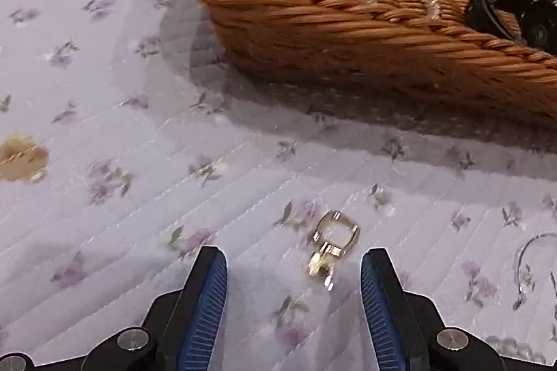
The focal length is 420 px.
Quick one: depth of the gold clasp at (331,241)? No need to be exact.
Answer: 0.14 metres.
